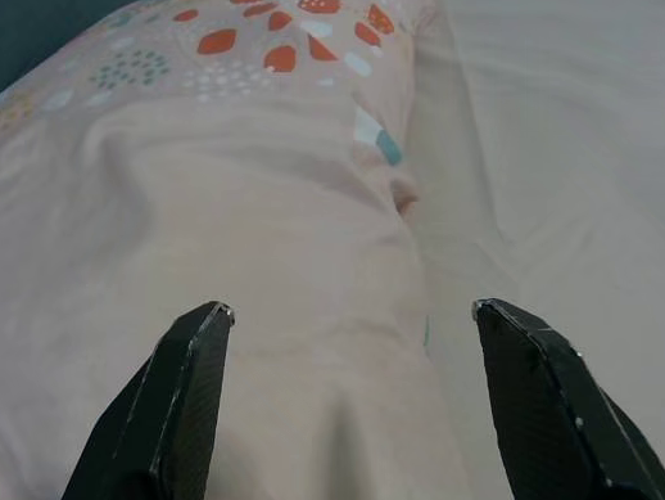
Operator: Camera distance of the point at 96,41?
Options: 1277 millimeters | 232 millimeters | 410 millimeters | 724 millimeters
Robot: 410 millimeters
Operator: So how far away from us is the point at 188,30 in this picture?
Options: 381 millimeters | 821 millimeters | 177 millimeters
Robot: 381 millimeters
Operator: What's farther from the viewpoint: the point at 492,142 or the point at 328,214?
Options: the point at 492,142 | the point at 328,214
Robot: the point at 492,142
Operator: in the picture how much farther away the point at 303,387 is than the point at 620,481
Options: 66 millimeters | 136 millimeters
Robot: 136 millimeters
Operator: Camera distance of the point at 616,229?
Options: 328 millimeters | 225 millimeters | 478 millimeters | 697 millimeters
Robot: 328 millimeters
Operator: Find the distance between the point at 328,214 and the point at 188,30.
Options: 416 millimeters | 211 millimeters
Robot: 211 millimeters
